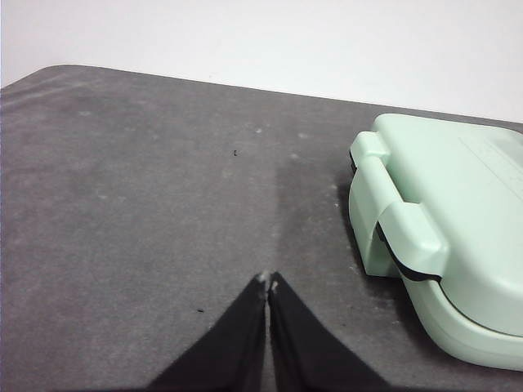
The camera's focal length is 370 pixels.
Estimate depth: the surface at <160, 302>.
The estimated depth of the surface at <160, 302> from the camera is 25.5cm.
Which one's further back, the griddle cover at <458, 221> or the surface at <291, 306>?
Ranking the griddle cover at <458, 221> and the surface at <291, 306> by depth, the farther comes out as the griddle cover at <458, 221>.
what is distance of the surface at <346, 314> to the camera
From the lens, the surface at <346, 314> is about 26.8cm away.
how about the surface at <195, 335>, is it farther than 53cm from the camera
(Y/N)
N.
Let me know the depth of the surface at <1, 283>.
Seen from the camera, the surface at <1, 283> lies at a depth of 25.1cm.
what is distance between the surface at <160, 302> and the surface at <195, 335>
The Euclidean distance from the surface at <160, 302> to the surface at <195, 335> measures 3.6cm.
